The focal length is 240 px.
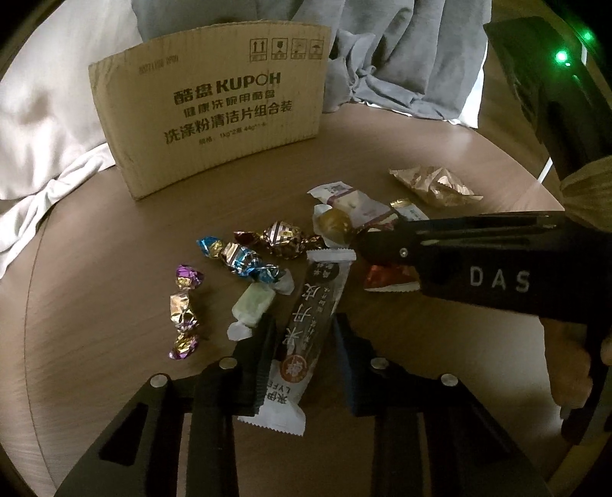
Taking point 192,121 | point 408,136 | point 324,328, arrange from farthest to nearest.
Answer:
point 408,136 → point 192,121 → point 324,328

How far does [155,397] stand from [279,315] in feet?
0.277

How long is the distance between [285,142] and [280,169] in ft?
0.178

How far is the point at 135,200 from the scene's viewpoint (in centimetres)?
18.9

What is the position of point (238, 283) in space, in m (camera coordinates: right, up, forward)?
(-0.041, -0.015, 0.143)

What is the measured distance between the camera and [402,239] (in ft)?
0.352

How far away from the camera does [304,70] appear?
181 millimetres

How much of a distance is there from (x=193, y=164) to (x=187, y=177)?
0.016 metres

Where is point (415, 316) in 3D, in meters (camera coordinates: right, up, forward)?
(0.072, -0.037, 0.135)

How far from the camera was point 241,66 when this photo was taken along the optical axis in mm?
148

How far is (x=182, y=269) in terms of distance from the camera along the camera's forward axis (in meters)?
0.129

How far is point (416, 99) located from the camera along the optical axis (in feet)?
1.261

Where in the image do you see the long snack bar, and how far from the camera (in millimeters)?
[314, 325], 116 millimeters

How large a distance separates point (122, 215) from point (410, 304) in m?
0.261

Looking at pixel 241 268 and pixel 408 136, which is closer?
pixel 241 268

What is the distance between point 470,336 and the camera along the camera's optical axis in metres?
0.126

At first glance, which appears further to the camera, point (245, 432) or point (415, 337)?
point (415, 337)

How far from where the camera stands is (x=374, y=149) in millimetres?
264
